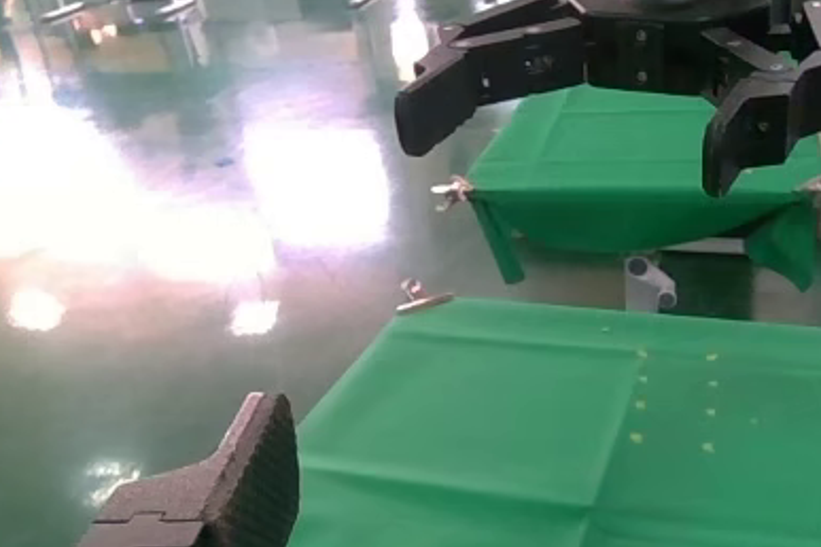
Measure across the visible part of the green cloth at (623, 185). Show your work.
Real size ≈ 51.7 cm
Edge pixels: (471, 182), (800, 189)
Apparent size = √((800 - 471)² + (189 - 182)²) = 329 px
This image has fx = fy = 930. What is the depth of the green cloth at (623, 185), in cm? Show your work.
Distance from the camera = focal length × real size / apparent size = 930 × 51.7 / 329 = 146.1 cm
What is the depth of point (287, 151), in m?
3.329
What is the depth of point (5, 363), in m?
2.188
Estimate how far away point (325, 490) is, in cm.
83.5
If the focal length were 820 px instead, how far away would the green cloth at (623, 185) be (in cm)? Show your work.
Distance from the camera = focal length × real size / apparent size = 820 × 51.7 / 329 = 128.9 cm
